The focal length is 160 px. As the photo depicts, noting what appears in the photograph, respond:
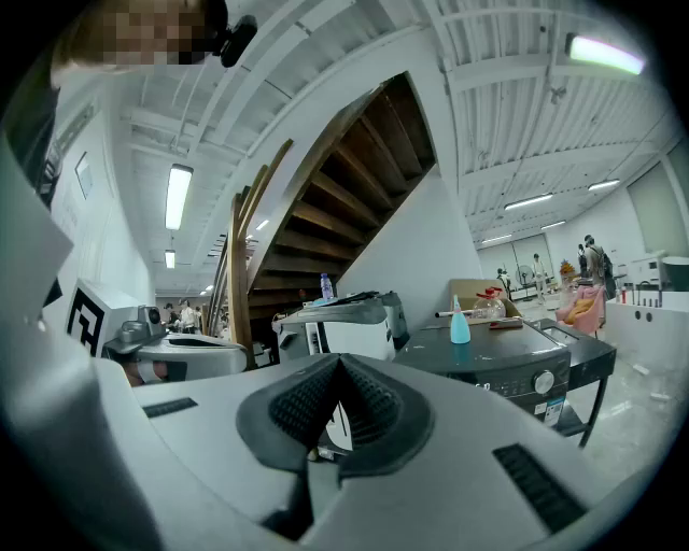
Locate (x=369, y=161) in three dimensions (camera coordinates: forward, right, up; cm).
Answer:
(130.7, 24.2, 99.7)

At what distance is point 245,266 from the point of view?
4.844 feet

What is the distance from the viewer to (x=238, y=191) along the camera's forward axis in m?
1.537

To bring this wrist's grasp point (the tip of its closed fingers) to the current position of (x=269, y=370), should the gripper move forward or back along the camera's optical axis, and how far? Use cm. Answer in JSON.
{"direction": "back", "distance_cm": 3.1}

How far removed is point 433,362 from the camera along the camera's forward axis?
0.474 meters

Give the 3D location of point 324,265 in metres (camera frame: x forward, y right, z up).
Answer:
(2.074, -0.241, 0.077)

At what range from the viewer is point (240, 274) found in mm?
1423

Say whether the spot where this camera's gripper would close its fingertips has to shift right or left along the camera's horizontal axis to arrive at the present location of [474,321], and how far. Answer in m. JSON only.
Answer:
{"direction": "right", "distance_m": 0.794}

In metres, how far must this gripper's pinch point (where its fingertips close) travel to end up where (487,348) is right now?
0.670

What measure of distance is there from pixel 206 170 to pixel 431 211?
267.0cm

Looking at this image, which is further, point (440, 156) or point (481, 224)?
point (481, 224)

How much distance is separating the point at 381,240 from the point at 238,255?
167.4cm

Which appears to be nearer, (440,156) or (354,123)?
(354,123)

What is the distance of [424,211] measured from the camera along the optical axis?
1803 mm

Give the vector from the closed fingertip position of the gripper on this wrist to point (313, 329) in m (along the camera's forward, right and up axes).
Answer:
(0.726, -0.151, -0.261)

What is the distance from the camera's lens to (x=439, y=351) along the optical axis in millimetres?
544

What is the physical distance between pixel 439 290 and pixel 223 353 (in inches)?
78.44

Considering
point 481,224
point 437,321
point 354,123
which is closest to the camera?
point 354,123

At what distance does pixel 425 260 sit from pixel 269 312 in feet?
6.607

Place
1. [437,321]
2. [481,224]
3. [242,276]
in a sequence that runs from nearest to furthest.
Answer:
[242,276] → [437,321] → [481,224]

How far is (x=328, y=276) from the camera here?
88.81 inches

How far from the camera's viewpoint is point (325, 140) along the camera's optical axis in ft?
3.034

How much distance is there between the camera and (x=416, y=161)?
59.76 inches

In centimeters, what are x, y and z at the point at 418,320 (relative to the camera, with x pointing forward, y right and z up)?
(177.8, 88.8, -58.1)

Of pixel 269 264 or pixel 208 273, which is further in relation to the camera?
pixel 208 273

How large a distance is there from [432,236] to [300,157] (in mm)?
1630

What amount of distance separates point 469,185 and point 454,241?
53.47 inches
